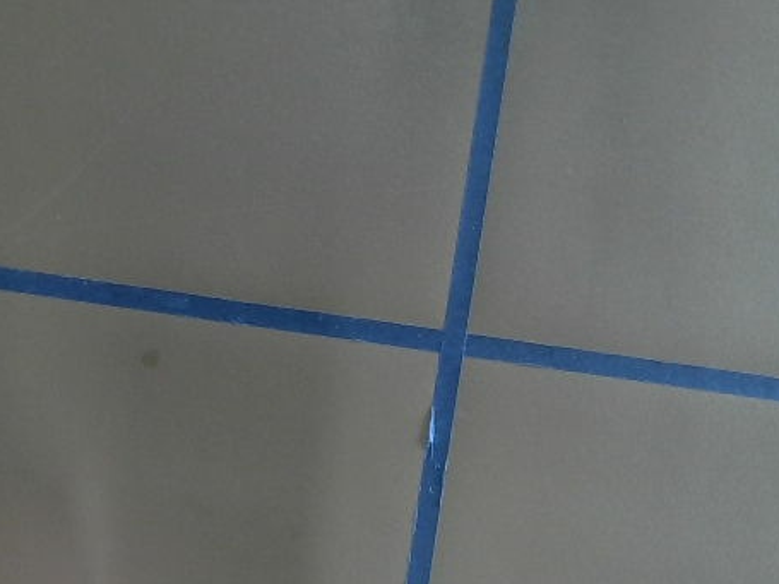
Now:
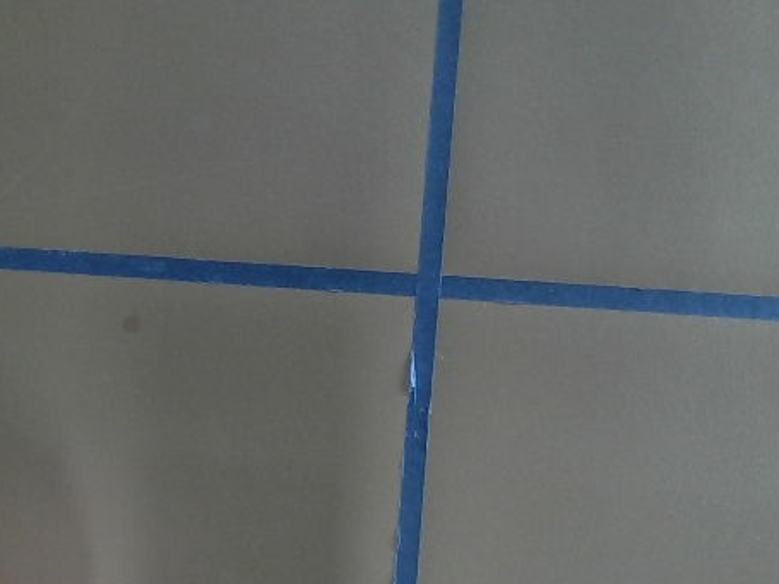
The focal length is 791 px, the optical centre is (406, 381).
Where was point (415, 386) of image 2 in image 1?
[433, 441]
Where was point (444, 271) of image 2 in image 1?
[470, 329]
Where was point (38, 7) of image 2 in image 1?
[77, 30]
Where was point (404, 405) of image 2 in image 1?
[421, 459]
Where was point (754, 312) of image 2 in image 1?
[768, 393]
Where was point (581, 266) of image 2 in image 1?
[605, 335]
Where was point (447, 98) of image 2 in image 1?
[485, 159]
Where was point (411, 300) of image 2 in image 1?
[435, 356]
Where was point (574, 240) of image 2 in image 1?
[600, 309]
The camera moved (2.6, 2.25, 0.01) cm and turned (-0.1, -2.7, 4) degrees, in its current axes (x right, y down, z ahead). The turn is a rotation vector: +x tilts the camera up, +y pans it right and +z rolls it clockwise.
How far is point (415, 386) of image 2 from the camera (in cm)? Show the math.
Same point in image 1: (433, 441)
Lens distortion: small
Corrected for the turn = (433, 441) rotated by (0.1, 2.7, -4) degrees = (474, 436)
Disparity in x = 474 − 415 = 59 px
Pixels from centre = 474 − 406 = 68 px
Depth = (focal length × move right − pixels from centre × move ahead) / disparity = (791 × 2.6 − 68 × 0.01) / 59 = (2056.6 − 0.68) / 59 = 2055.92 / 59 = 34.8 cm
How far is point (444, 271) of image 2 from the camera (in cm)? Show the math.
Same point in image 1: (470, 329)
Lens distortion: small
Corrected for the turn = (470, 329) rotated by (0.1, 2.7, -4) degrees = (504, 322)
Disparity in x = 504 − 444 = 60 px
Pixels from centre = 504 − 406 = 98 px
Depth = (focal length × move right − pixels from centre × move ahead) / disparity = (791 × 2.6 − 98 × 0.01) / 60 = (2056.6 − 0.98) / 60 = 2055.62 / 60 = 34.3 cm
